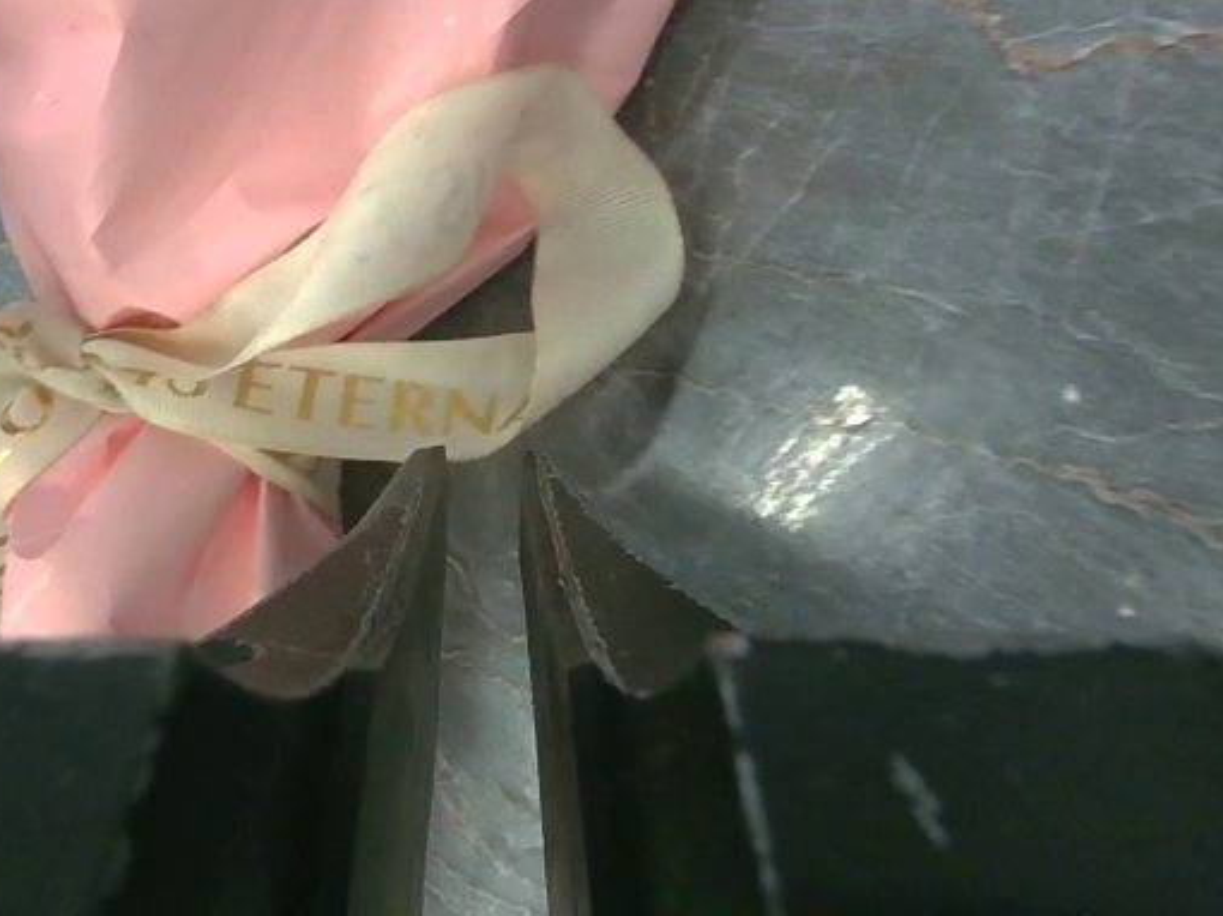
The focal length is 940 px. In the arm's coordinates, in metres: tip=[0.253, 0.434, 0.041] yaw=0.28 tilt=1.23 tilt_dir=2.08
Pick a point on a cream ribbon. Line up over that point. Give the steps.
Cream ribbon: at (243, 377)
Where the gripper would land: (490, 475)
Offset right in the image ≈ -0.027 m
Offset up in the image ≈ 0.014 m
Image right, in the arm's axes = (cos(yaw), sin(yaw)) = (cos(0.28), sin(0.28)) = (0.961, 0.276)
Image up, in the arm's axes = (-sin(yaw), cos(yaw)) = (-0.276, 0.961)
Move = offset right × image right + offset up × image up = -0.027 × (0.961, 0.276) + 0.014 × (-0.276, 0.961) = (-0.030, 0.006) m
New position = tip + move = (0.253, 0.434) + (-0.030, 0.006) = (0.223, 0.440) m
Distance to move = √((-0.030)² + 0.006²) = 0.031 m
Lined up before the move (within 0.02 m)? 0.031 ≥ 0.02, so no
